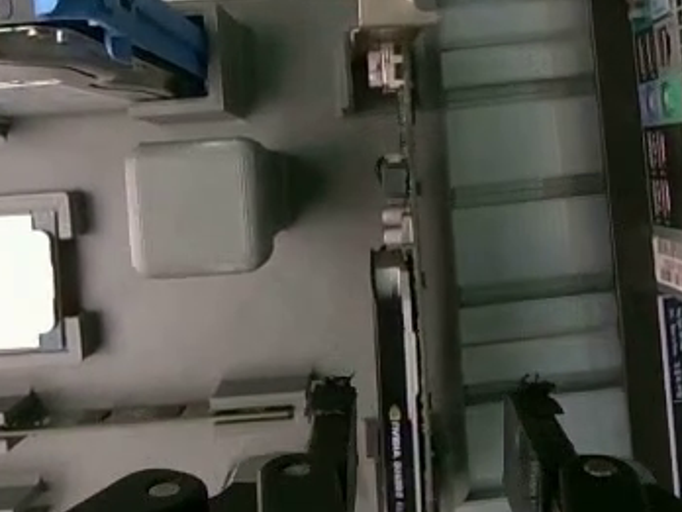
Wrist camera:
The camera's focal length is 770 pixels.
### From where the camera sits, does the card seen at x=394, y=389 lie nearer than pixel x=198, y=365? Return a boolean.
True

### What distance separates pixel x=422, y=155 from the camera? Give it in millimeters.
Looking through the camera, pixel x=422, y=155 is about 299 millimeters away.

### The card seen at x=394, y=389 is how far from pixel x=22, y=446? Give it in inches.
The segment joining pixel x=22, y=446 and the card seen at x=394, y=389 has a length of 6.6 inches.

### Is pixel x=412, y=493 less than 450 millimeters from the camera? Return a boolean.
True

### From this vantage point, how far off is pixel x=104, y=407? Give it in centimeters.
The z-distance from the camera to pixel x=104, y=407 is 31.6 centimeters.

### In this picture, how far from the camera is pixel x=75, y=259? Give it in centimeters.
Pixel x=75, y=259 has a depth from the camera of 30.9 centimeters.

